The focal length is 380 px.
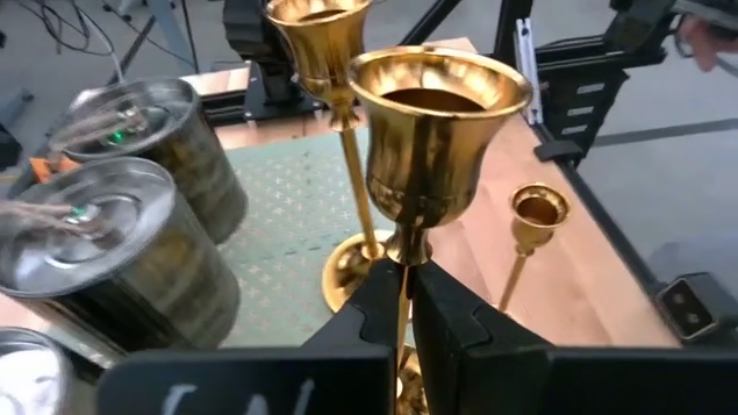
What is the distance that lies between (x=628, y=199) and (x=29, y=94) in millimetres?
3593

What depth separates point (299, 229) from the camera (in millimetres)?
271

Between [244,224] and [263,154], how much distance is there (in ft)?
0.263

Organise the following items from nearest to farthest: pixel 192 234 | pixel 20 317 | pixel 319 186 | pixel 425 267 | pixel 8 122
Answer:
pixel 425 267
pixel 192 234
pixel 319 186
pixel 20 317
pixel 8 122

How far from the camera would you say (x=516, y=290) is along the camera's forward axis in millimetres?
387

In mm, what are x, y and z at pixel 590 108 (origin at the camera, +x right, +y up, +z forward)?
(409, 182, 686)

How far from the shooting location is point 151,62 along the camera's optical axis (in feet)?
8.723

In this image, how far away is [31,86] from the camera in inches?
103.28

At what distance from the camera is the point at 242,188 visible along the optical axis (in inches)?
11.52

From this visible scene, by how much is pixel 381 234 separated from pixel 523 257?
0.299ft

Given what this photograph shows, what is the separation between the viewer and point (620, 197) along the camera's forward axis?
1.536m

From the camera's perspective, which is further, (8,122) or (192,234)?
(8,122)

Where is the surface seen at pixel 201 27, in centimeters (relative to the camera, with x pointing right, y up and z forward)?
(-120.4, 129.5, 270.1)

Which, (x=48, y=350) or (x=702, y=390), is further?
(x=48, y=350)

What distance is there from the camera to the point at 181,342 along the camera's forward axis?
190 mm

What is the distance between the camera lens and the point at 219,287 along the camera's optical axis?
0.675 ft

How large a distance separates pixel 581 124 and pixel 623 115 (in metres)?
1.491

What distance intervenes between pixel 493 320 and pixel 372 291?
0.084ft

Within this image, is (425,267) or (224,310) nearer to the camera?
(425,267)

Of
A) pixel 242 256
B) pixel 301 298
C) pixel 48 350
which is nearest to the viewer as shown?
pixel 48 350

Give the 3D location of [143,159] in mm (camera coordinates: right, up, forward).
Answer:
(-112, 24, 187)

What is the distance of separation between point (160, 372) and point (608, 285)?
1.454 ft

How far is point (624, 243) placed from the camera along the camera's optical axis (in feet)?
1.347
